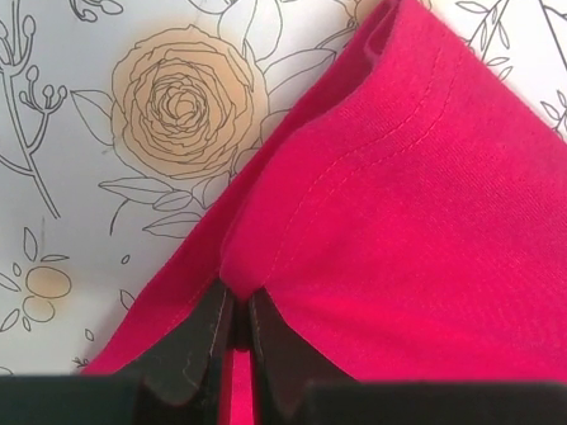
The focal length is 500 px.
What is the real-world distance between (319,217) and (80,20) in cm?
7.8

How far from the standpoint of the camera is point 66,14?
11.3 cm

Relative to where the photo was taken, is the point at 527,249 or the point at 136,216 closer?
the point at 136,216

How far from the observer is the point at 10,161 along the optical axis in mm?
124

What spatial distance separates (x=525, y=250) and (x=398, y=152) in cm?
5.7

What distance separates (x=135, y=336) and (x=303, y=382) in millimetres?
89

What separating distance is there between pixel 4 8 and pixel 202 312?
83 mm

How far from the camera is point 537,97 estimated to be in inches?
5.69

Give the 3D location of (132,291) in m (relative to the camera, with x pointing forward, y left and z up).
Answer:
(0.146, 0.045, -0.024)

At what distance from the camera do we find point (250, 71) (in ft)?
0.41

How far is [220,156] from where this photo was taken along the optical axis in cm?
13.4

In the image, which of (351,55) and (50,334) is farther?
(50,334)

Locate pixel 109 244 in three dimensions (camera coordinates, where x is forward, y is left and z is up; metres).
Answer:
(0.138, 0.050, -0.009)

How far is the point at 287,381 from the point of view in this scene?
7.5cm

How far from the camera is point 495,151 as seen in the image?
5.49 inches

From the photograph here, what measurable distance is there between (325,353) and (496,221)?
66 millimetres

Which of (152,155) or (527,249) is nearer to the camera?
(152,155)

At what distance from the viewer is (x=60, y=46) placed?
11.5 centimetres

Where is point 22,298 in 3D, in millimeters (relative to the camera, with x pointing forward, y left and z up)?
(140, 77, -25)

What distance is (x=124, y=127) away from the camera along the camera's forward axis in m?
0.13

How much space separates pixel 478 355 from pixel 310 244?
8.1cm
